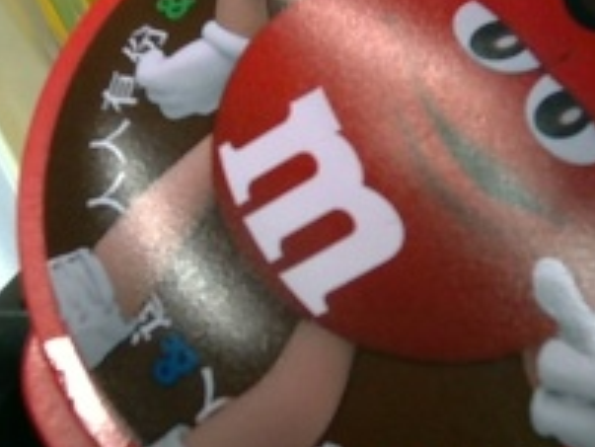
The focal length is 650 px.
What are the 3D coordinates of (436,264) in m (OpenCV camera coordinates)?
(0.014, 0.004, 0.067)

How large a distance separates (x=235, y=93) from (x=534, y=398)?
0.149 ft

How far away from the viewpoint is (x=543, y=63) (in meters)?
0.074

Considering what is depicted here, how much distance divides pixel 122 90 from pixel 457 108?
39mm

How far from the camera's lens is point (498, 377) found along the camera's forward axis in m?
0.062

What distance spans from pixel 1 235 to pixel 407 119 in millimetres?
168

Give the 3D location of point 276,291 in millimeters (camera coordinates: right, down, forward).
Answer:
(-2, 7, 66)

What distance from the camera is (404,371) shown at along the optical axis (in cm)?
6.3

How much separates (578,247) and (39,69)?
0.625ft

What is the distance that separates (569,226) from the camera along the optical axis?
0.067 m

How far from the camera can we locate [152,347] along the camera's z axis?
2.52 inches

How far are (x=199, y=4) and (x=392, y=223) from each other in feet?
0.122

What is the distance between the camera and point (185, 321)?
0.065m

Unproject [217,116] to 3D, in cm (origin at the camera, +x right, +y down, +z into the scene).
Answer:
(-0.9, -1.2, 7.4)

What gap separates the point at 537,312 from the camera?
6.4 cm

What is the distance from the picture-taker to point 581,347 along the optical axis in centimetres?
6.2

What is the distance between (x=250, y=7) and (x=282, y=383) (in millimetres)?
46

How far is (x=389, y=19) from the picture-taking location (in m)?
0.078
